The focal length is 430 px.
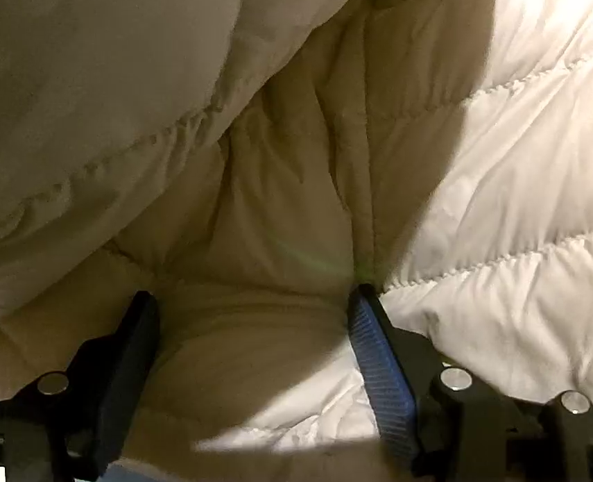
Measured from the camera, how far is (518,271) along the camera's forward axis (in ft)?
0.326

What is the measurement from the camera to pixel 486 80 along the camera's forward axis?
10.9cm

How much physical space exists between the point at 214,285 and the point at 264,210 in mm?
25

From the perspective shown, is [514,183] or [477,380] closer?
[477,380]

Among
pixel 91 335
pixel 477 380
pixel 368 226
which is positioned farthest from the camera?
pixel 368 226

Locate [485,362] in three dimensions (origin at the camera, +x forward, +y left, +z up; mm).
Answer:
(99, -49, -32)

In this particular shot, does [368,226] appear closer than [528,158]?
No

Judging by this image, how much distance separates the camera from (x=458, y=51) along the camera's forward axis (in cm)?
11.2

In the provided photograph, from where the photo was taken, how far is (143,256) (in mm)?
111

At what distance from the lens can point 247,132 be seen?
0.116 m

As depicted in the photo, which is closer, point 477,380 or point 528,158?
point 477,380

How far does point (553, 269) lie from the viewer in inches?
3.71

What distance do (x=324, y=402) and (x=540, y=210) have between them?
0.073 metres

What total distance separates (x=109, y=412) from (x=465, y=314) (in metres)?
0.086

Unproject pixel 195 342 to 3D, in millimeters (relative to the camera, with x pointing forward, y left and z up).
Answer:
(106, 26, -27)

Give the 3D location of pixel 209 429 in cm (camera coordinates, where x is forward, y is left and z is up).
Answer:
(10.2, 2.1, -4.9)

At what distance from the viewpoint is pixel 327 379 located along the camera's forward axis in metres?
0.107

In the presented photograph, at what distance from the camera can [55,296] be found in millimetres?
97

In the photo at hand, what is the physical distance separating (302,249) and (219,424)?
0.168 feet

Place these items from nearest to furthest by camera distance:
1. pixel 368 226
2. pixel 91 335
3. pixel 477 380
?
pixel 477 380 < pixel 91 335 < pixel 368 226

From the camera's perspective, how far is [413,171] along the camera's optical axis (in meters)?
0.115

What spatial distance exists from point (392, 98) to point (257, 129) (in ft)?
0.135

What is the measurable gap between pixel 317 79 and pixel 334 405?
0.092 metres
